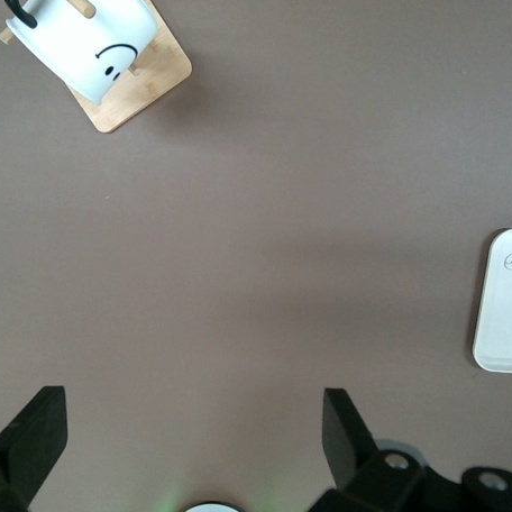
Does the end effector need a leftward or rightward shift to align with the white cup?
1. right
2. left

2

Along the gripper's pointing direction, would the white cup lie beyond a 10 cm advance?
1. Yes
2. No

1

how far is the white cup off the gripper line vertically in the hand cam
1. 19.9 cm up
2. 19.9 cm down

1

